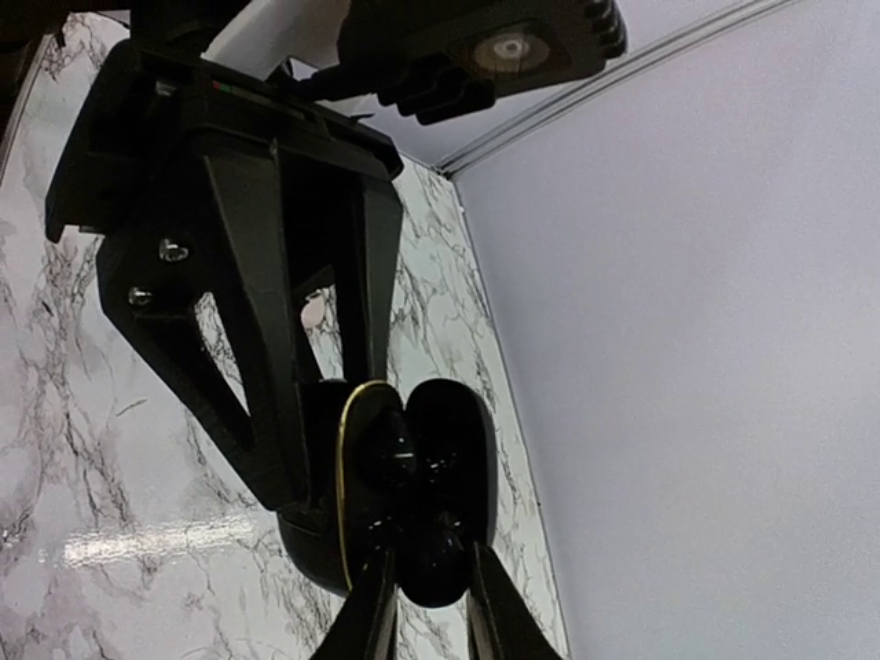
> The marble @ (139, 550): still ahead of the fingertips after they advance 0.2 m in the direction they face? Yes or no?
No
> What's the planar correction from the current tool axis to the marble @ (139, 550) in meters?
0.20 m to the left, 0.17 m down
